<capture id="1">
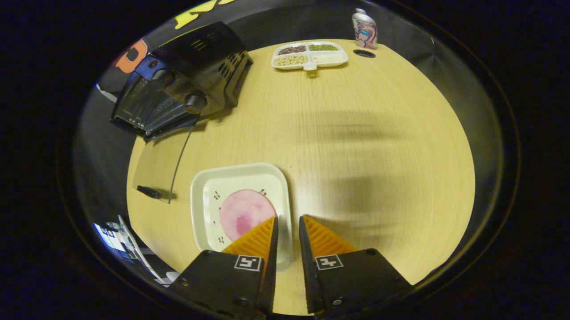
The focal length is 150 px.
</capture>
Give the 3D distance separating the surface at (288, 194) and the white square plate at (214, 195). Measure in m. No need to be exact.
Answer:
0.11 m
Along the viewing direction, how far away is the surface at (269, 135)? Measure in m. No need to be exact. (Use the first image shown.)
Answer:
0.19 m
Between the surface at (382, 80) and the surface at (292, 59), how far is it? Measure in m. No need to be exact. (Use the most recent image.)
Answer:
0.18 m
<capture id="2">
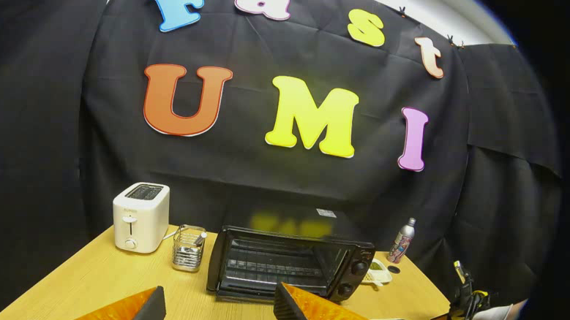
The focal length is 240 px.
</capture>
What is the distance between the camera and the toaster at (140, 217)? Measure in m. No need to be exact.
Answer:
0.44 m
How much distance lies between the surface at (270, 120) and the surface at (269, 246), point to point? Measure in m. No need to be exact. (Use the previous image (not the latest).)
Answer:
0.18 m
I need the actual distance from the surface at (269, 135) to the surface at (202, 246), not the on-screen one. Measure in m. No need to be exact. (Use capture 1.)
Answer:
0.21 m
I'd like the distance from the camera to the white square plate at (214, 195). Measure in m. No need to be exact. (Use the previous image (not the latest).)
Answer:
0.18 m
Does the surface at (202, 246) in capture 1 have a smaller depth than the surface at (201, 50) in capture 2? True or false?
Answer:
true
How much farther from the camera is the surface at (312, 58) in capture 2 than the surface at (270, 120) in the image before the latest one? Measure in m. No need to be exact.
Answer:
0.62 m
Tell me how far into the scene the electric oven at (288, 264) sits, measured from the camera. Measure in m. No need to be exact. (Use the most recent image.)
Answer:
0.52 m
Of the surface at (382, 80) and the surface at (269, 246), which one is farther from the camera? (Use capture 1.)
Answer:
the surface at (382, 80)
